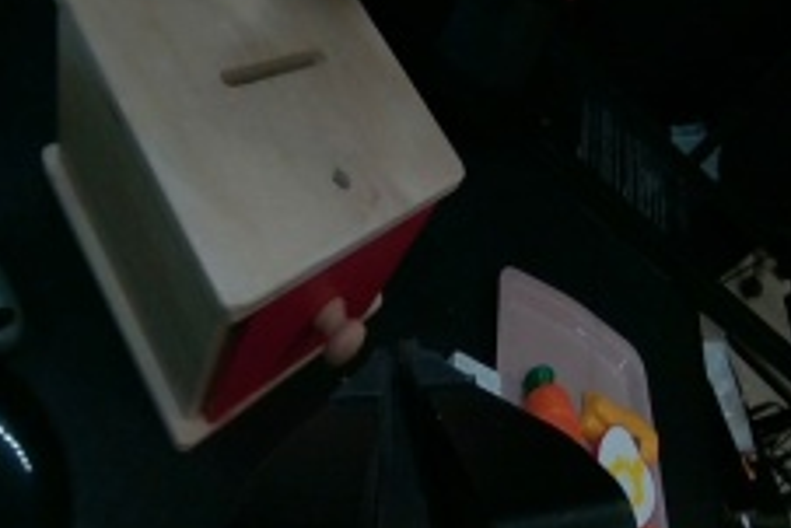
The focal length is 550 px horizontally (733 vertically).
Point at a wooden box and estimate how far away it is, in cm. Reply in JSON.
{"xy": [239, 162], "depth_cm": 19.7}
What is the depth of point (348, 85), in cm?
24.1
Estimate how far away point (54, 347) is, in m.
0.23
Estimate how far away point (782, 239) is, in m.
0.59
